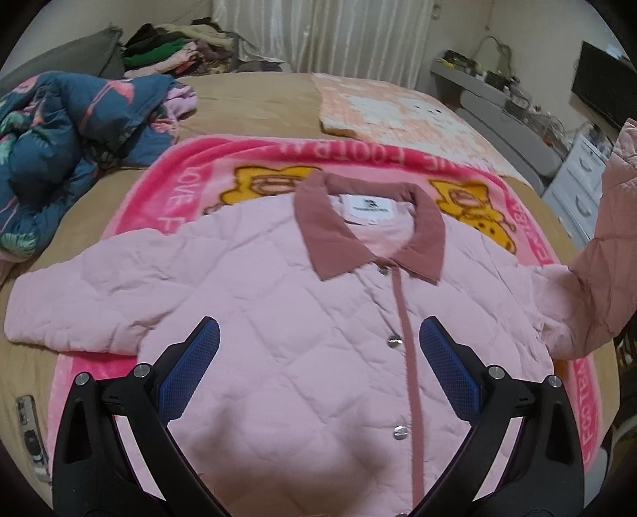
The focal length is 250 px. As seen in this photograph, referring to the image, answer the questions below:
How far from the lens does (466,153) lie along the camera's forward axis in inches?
25.33

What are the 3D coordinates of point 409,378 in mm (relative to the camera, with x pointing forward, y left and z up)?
(214, -93, -128)

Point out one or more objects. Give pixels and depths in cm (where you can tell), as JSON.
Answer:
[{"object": "blanket", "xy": [247, 159], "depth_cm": 44.1}, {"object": "crumpled quilt", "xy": [68, 131]}, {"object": "bed", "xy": [255, 100], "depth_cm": 76.6}, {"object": "jacket", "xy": [303, 318], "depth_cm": 24.7}]

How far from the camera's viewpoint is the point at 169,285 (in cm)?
24.3

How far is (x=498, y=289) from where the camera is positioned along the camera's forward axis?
0.928ft

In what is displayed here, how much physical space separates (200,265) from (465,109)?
2.330m

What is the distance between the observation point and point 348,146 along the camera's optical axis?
467 millimetres

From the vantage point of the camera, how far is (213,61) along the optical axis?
4.603 ft

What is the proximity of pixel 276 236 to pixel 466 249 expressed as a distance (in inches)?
11.07

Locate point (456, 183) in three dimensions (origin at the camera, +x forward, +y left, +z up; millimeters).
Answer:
(487, -321, 162)

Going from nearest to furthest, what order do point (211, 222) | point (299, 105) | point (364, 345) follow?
1. point (364, 345)
2. point (211, 222)
3. point (299, 105)

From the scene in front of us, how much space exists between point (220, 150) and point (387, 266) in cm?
40.1

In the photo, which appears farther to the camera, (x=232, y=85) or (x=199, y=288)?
(x=232, y=85)

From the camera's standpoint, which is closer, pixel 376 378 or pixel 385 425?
pixel 385 425

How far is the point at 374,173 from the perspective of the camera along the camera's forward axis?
0.467 meters

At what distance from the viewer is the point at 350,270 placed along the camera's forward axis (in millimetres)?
290

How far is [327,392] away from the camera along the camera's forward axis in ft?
0.658

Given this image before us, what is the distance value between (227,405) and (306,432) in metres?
0.075
